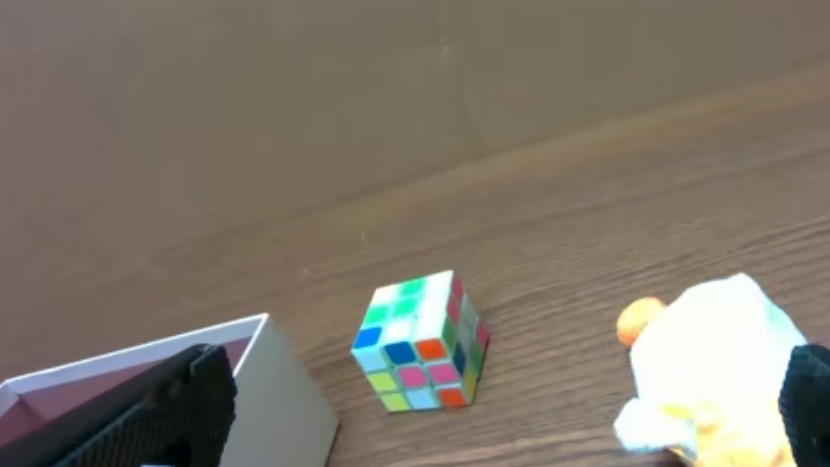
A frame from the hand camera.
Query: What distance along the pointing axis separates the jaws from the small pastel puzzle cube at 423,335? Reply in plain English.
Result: The forward distance from the fingertips along the gripper's axis to the small pastel puzzle cube at 423,335 is 18.1 centimeters.
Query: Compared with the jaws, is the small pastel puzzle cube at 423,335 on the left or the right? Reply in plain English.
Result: The small pastel puzzle cube at 423,335 lies to the gripper's left.
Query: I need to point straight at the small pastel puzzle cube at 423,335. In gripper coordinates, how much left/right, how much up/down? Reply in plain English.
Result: To line the gripper up with the small pastel puzzle cube at 423,335 in its own frame, it should move 4.3 centimeters to the left and 14.8 centimeters down.
